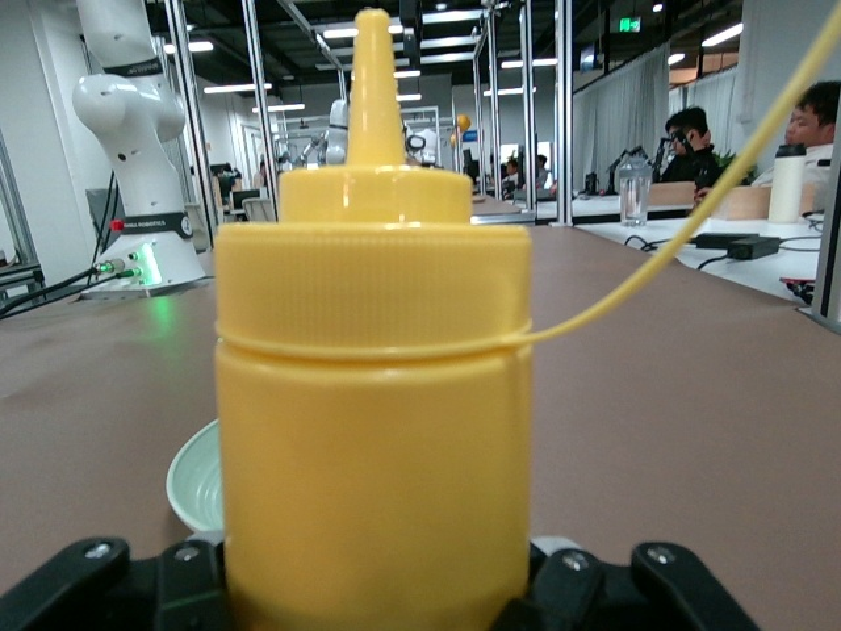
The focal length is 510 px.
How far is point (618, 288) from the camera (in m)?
0.750
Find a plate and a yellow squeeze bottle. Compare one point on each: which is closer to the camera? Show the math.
Plate: at (193, 476), depth: about 29.1 cm
Yellow squeeze bottle: at (375, 395), depth: about 7.7 cm
Compare the depths: 7.7 < 29.1
Closer: yellow squeeze bottle
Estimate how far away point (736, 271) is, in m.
0.827
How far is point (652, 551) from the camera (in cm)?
10.3
